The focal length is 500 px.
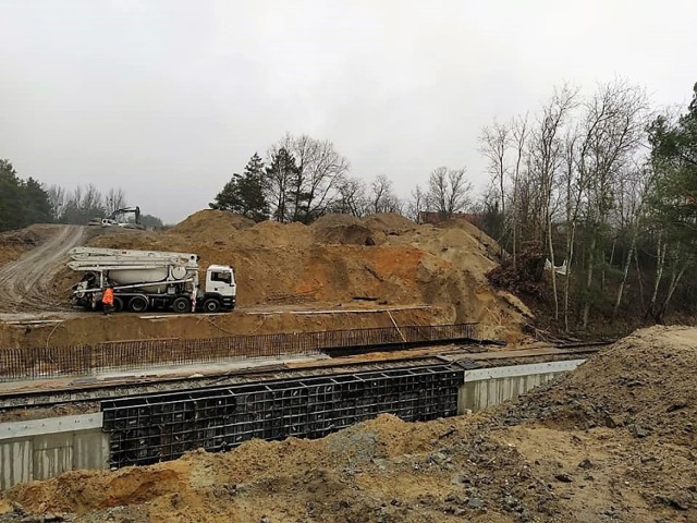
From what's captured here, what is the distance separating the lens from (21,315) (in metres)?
19.5

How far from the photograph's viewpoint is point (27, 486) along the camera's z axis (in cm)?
862

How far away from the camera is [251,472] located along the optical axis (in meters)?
8.44

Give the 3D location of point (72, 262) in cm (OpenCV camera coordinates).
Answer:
(-1116, 2, 2006)

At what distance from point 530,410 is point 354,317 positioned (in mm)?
13490

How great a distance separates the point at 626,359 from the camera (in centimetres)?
1209

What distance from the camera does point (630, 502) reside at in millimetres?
6234

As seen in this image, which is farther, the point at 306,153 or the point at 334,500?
the point at 306,153

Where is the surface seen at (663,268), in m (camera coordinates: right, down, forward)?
(18.95, 0.43, 29.81)

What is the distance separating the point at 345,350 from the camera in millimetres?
20484

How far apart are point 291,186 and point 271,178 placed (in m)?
2.00

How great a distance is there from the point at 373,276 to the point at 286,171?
19.5 metres

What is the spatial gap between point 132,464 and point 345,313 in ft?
43.0

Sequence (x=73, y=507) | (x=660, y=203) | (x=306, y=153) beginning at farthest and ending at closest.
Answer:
(x=306, y=153) > (x=660, y=203) > (x=73, y=507)

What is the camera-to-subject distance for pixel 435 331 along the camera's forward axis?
23125 millimetres

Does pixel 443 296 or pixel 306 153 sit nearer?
pixel 443 296

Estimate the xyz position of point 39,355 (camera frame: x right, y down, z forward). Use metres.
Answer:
(-9.95, 3.04, 15.99)

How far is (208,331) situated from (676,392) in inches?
634

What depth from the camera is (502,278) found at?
2864cm

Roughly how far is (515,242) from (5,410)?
2703 cm

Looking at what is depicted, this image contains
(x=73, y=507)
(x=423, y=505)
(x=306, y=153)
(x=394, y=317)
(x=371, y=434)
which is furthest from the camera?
(x=306, y=153)

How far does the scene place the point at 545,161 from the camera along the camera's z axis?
2595cm

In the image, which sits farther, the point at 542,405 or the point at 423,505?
the point at 542,405
